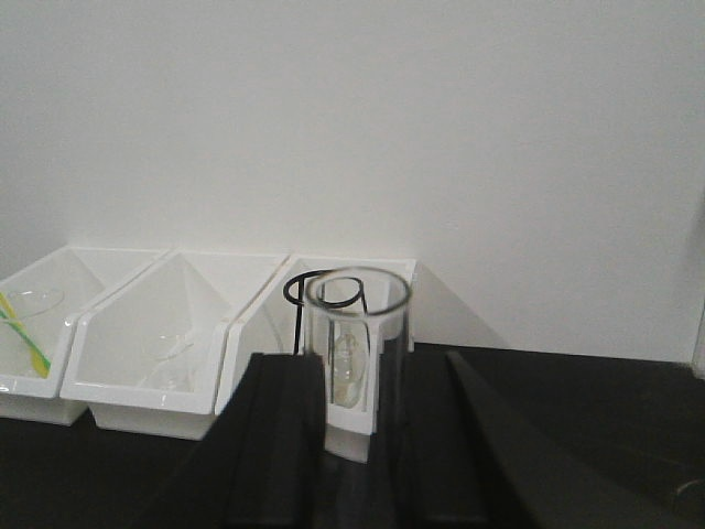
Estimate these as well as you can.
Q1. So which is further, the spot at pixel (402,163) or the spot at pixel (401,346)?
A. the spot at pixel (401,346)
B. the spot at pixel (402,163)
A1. B

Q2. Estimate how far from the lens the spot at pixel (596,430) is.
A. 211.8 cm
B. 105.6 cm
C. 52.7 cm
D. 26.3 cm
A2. C

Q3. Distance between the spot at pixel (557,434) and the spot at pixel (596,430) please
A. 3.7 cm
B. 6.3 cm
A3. A

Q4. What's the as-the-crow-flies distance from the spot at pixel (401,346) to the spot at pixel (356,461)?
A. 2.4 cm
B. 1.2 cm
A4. A

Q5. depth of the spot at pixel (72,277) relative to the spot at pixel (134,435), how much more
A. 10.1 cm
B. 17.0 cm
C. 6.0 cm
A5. B

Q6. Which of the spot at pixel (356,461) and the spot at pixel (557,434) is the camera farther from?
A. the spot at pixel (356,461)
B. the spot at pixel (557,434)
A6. B

